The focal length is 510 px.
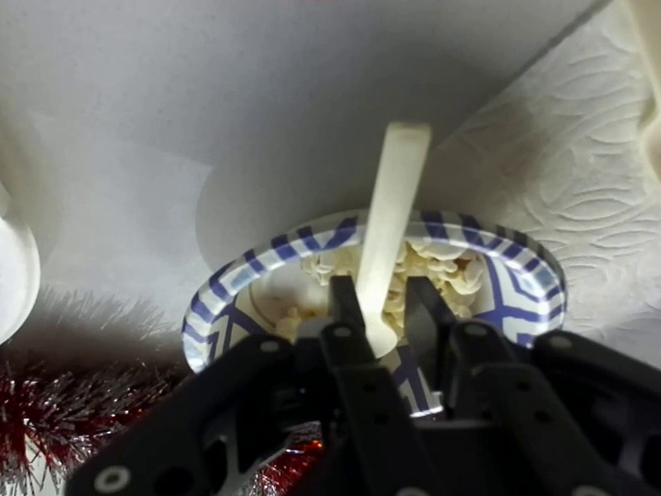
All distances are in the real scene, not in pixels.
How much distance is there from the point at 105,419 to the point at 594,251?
0.243 meters

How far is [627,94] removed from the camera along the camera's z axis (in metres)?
0.165

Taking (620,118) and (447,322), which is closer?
(447,322)

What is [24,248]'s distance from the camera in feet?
0.550

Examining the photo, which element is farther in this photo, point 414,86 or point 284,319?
point 284,319

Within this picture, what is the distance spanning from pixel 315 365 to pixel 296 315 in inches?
4.41

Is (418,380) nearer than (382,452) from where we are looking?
No

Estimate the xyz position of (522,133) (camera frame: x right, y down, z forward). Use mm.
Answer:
(63, -38, 173)

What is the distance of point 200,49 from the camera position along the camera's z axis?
0.141 m

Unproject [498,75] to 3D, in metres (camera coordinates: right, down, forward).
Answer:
(0.050, -0.052, 0.156)

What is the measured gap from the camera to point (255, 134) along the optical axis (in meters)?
0.165

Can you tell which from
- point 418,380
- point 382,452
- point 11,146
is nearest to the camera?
point 382,452

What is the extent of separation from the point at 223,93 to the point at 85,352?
0.574ft

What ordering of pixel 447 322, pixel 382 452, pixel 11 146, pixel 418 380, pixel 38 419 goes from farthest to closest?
pixel 38 419
pixel 418 380
pixel 11 146
pixel 447 322
pixel 382 452

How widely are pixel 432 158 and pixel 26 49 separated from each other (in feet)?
0.426

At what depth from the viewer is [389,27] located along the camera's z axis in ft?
0.467

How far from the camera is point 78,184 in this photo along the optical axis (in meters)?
0.173

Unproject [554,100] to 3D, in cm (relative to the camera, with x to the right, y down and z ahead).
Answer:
(6.9, -4.6, 16.4)

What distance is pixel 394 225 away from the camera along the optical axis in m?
0.143

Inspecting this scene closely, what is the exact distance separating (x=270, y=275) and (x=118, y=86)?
0.099 m

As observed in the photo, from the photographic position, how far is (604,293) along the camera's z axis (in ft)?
0.802

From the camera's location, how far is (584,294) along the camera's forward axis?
0.801 feet

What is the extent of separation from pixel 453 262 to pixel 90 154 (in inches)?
5.41
